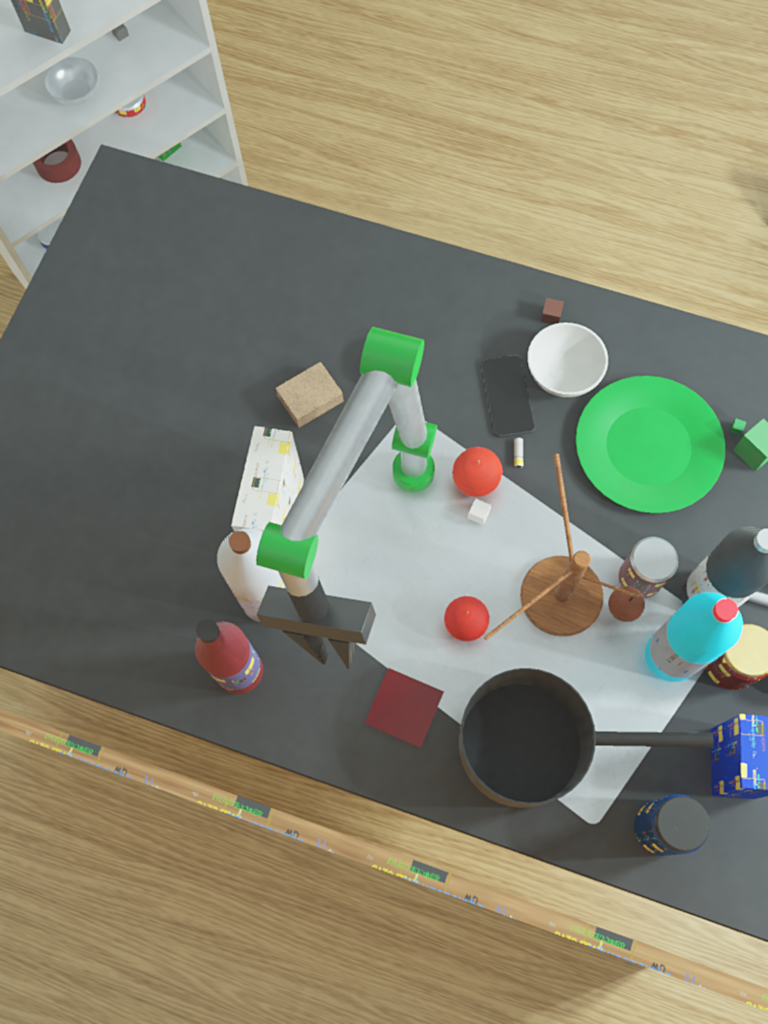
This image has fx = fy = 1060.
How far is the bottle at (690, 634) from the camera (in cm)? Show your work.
Actual size ≈ 8.4 cm
Opposite edges: (672, 615), (714, 659)
Size in the image = sqrt((714 - 672)^2 + (659 - 615)^2) = 61 px
Depth = focal length * actual size / size in the image = 1060 * 8.4 / 61 = 146.0 cm
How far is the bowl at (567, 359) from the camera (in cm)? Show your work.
Actual size ≈ 13.5 cm
Opposite edges: (540, 332), (594, 386)
Size in the image = sqrt((594 - 540)^2 + (386 - 332)^2) = 76 px
Depth = focal length * actual size / size in the image = 1060 * 13.5 / 76 = 188.3 cm
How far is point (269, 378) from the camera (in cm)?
189.6
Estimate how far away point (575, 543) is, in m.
1.784
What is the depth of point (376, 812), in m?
2.515
